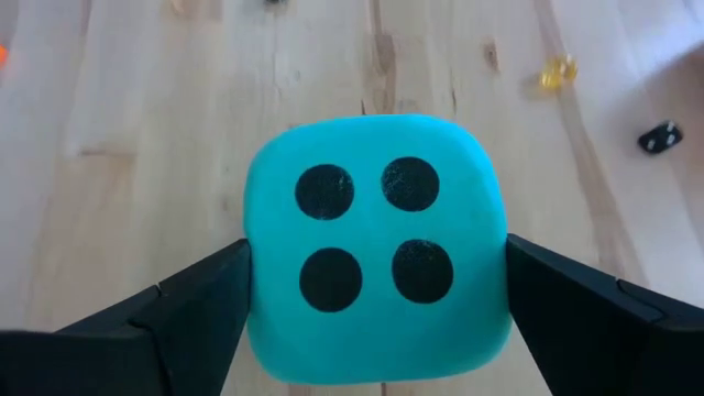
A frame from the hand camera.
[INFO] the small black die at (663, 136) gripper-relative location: right by 16.3 centimeters, up by 1.8 centimeters, forward by 9.9 centimeters
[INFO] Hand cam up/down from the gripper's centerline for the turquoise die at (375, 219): up
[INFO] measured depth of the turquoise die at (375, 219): 10.2 centimeters
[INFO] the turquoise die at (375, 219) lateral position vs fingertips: left by 0.3 centimeters
